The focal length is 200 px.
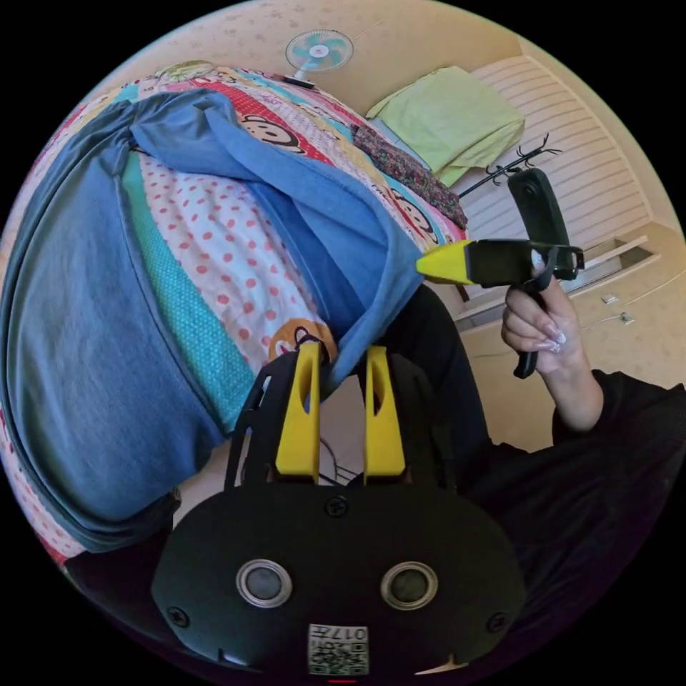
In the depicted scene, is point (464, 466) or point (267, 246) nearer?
point (267, 246)

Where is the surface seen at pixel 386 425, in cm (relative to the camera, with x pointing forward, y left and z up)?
(7.5, -1.5, -2.9)

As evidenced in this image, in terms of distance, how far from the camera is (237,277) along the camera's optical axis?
0.421 ft

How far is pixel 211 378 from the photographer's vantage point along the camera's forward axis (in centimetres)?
11.0

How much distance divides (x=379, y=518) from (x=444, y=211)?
822mm

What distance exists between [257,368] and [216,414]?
0.144 ft

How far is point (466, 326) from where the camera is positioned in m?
1.471

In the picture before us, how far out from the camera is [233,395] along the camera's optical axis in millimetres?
123

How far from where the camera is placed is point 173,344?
92mm

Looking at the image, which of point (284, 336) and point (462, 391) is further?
point (462, 391)

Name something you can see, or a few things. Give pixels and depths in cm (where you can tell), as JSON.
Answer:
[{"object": "bed", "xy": [236, 236], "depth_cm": 13.4}, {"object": "blue jeans", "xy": [78, 356]}]

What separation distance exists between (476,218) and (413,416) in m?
2.187

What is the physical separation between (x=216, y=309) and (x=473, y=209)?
2.175 metres

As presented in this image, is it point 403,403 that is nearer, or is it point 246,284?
point 403,403

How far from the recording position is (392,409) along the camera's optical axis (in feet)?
0.265

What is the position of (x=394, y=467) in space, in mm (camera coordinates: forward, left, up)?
(61, -16, -40)

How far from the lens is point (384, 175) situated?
41.3cm

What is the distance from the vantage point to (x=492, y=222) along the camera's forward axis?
134.6 centimetres
